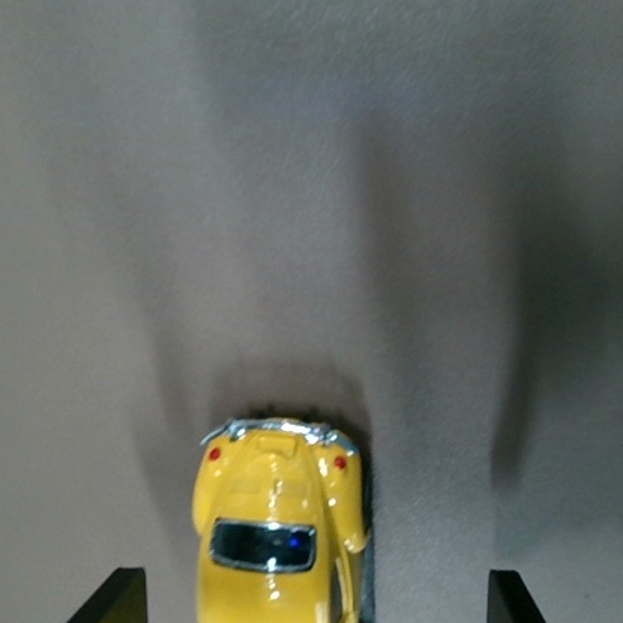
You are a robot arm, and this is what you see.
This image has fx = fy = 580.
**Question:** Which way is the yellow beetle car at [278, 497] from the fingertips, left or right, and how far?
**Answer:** left 1.0 centimetres

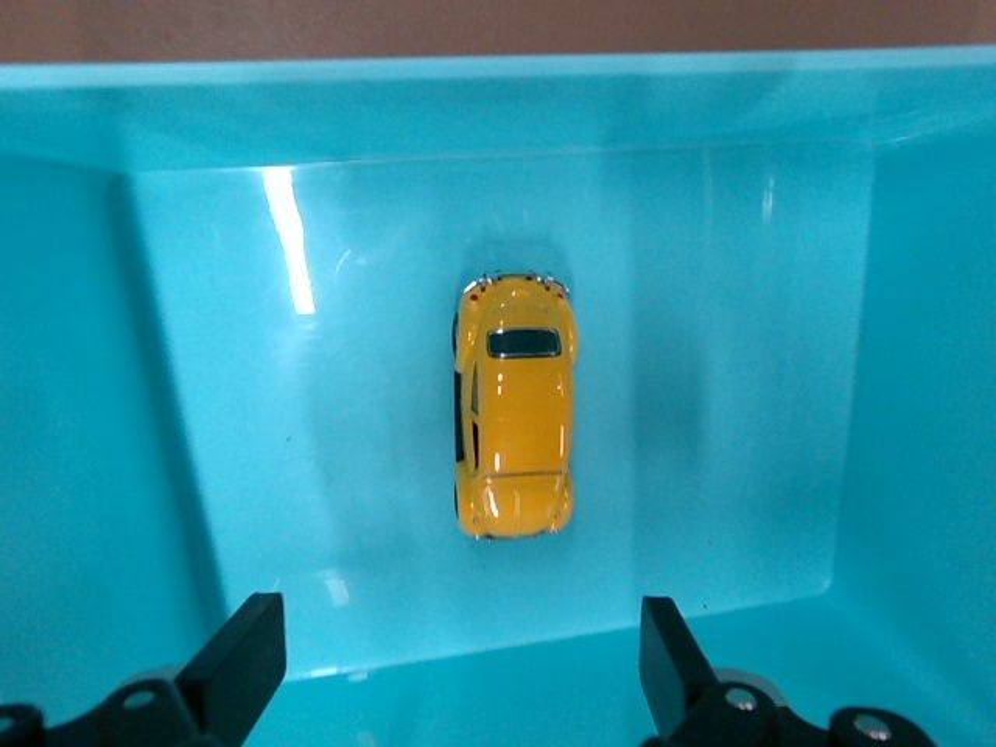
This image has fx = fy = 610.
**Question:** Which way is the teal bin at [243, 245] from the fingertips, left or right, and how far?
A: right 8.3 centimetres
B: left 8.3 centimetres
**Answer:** B

